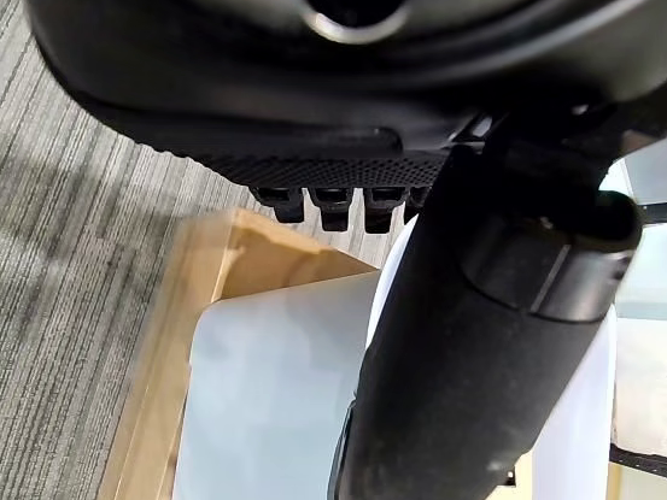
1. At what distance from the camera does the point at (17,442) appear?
41.0 cm
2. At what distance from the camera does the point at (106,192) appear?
47.3 cm
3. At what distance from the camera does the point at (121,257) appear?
47.8 cm
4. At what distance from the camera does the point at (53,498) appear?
42.4 cm
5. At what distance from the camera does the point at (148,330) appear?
49.3 cm
